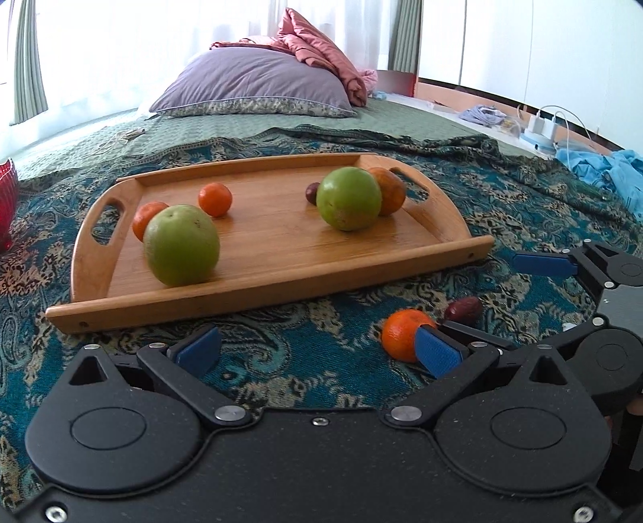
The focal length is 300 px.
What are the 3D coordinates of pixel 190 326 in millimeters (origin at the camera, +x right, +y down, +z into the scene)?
(-87, 49, 185)

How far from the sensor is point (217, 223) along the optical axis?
0.281 meters

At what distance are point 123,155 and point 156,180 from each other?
26.2 cm

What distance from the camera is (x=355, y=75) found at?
3.112 ft

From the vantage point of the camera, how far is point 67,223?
274 millimetres

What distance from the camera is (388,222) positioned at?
11.75 inches

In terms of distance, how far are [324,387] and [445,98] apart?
5.417 ft

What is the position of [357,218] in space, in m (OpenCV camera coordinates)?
(0.032, -0.030, 0.258)

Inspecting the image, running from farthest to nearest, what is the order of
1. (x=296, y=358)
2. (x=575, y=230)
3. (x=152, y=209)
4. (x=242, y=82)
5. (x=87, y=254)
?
(x=242, y=82), (x=575, y=230), (x=152, y=209), (x=87, y=254), (x=296, y=358)

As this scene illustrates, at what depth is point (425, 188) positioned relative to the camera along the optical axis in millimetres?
318

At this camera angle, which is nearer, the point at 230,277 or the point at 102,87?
the point at 230,277

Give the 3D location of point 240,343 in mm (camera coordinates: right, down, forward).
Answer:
(-50, 57, 179)

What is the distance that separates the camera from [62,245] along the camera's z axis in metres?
0.238

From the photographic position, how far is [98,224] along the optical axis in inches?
10.80

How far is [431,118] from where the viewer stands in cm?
94.3

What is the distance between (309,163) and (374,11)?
5.489 ft

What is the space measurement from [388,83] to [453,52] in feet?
1.815

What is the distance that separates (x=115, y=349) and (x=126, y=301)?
3.6 cm

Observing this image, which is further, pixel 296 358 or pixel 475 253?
pixel 475 253

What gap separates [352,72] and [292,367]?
1077mm

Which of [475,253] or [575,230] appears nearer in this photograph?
[475,253]

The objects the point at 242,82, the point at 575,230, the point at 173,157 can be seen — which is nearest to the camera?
the point at 575,230

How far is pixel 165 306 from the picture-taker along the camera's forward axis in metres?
0.172
